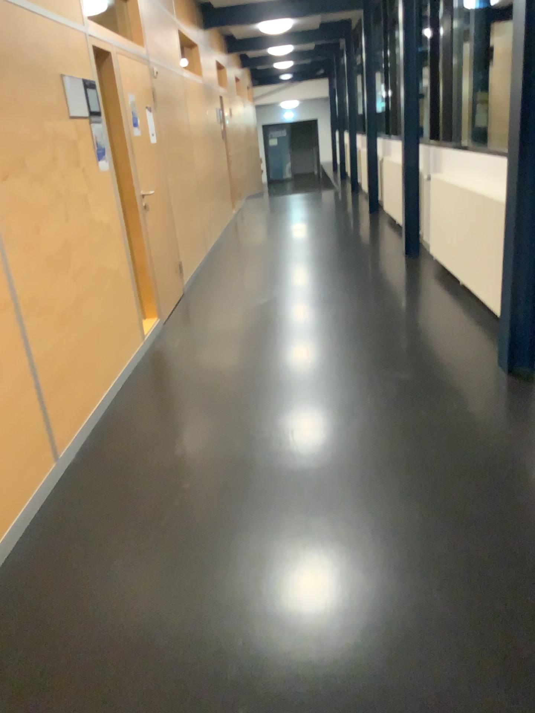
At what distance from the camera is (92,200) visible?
3.41m

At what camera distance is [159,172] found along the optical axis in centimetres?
498

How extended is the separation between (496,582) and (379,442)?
0.94 m

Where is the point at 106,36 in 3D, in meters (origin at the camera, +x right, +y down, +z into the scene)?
(-1.04, -2.04, 3.84)

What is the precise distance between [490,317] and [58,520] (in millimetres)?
3094

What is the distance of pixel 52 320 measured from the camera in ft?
9.14

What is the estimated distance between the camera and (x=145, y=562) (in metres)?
2.12

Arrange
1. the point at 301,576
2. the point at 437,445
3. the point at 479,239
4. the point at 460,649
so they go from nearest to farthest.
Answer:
the point at 460,649 → the point at 301,576 → the point at 437,445 → the point at 479,239

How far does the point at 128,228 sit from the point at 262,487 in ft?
7.63

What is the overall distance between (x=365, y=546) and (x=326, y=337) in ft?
7.20

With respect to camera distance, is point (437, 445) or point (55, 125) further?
point (55, 125)

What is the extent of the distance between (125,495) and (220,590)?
76cm

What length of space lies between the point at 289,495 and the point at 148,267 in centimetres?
263

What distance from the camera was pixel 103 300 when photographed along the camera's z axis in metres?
3.50

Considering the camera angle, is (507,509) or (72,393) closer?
(507,509)

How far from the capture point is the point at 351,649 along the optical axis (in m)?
1.68

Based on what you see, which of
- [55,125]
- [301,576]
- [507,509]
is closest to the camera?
[301,576]

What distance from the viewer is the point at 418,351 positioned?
374 cm

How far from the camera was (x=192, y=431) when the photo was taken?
119 inches

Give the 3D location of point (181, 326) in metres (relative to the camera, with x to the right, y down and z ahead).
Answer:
(-0.68, -0.18, 4.71)

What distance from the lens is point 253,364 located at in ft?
12.4

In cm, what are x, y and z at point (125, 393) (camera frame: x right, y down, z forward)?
(-86, 27, 362)

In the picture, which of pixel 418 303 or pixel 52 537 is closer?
pixel 52 537
